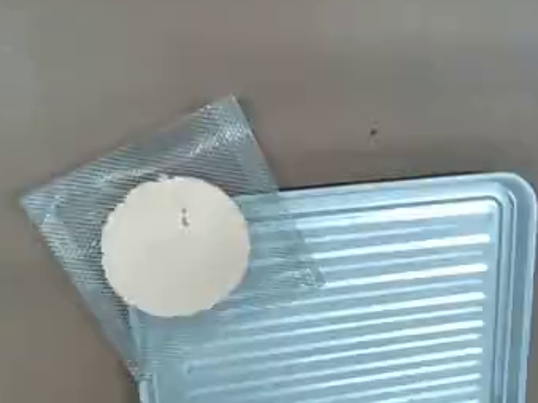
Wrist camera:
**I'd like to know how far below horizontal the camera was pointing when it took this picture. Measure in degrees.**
75 degrees

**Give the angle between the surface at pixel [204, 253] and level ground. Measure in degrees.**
3 degrees

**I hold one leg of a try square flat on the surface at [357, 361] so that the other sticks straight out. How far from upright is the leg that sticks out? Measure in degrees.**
0 degrees

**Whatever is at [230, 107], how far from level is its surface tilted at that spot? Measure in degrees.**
0 degrees

